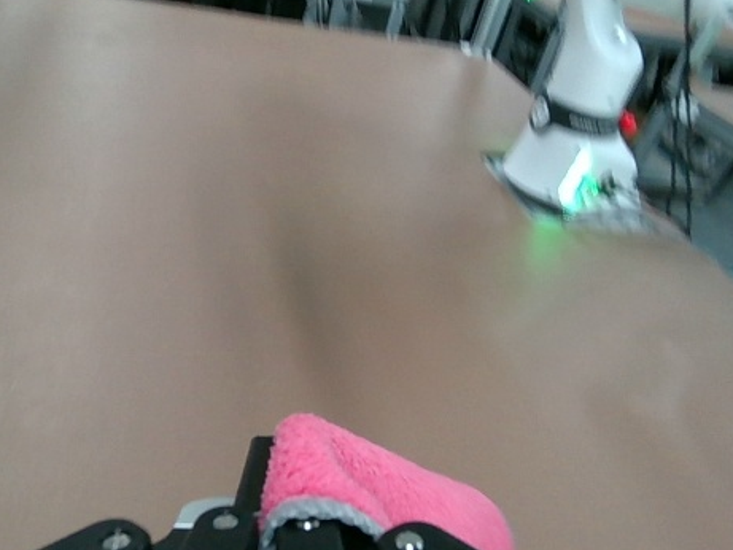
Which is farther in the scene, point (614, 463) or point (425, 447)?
point (614, 463)

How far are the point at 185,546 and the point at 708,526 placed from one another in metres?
0.560

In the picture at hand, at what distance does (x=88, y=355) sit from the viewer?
0.514m

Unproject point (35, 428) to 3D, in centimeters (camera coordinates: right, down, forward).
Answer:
(-24.8, 11.5, 44.9)

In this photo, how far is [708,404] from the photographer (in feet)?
2.199

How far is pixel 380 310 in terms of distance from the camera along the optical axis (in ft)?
2.161

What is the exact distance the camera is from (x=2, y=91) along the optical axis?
83.6cm

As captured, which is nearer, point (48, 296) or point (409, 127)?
point (48, 296)

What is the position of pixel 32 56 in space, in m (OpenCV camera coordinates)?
(-0.549, -0.360, 0.952)

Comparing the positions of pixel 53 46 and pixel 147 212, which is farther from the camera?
pixel 53 46

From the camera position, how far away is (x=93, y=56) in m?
1.009

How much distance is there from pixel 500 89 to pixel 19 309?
43.67 inches

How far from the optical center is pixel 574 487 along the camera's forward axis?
54.0 centimetres

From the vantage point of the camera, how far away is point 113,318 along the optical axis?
0.554 m

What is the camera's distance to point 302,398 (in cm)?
53.9

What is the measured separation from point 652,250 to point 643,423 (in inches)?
14.57

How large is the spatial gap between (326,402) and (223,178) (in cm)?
37.5
